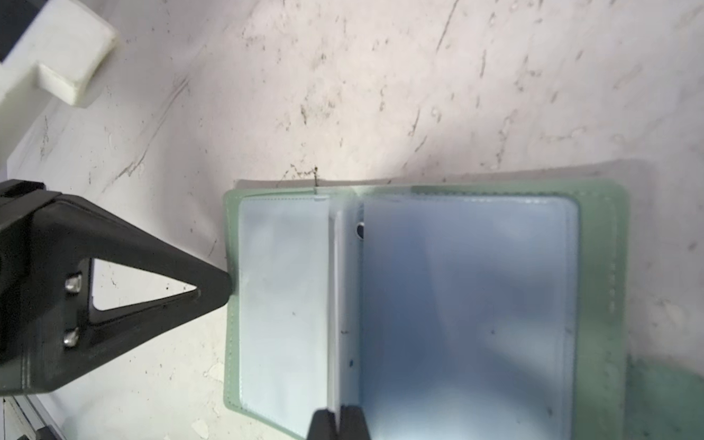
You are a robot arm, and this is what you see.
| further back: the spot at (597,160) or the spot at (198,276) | spot at (198,276) |
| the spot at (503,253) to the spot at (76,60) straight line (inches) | 6.1 |
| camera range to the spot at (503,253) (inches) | 4.2 |
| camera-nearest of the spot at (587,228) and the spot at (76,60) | spot at (587,228) |
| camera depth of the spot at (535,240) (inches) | 4.1 |
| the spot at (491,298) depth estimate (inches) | 4.3 |
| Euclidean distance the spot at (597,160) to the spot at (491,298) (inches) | 1.8 |
